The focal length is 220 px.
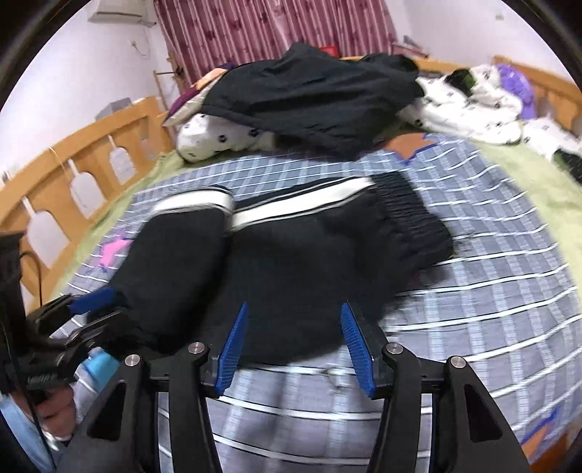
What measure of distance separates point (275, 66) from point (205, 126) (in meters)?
0.270

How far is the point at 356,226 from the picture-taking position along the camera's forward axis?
235 mm

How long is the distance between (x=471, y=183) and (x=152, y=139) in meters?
1.337

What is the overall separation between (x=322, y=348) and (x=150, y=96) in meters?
1.385

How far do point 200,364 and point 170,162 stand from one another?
3.606 ft

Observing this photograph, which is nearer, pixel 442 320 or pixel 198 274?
pixel 442 320

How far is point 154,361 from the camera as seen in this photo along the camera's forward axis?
0.229 feet

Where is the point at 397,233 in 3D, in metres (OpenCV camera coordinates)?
(0.104, -0.015, 0.210)

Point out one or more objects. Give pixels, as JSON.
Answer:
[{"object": "wooden bed rail", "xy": [80, 163]}, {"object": "checked bedspread", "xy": [490, 291]}]

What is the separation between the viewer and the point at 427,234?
201 mm

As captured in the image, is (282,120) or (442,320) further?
(282,120)

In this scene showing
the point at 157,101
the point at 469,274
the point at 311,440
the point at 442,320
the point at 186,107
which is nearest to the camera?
the point at 311,440

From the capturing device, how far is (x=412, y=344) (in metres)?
0.160

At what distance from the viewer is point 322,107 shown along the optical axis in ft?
1.345

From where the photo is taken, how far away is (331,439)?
0.386 feet

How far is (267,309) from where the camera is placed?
201 mm

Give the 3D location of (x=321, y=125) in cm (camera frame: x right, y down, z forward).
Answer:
(5.4, -24.9, 40.8)

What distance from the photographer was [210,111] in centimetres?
48.8
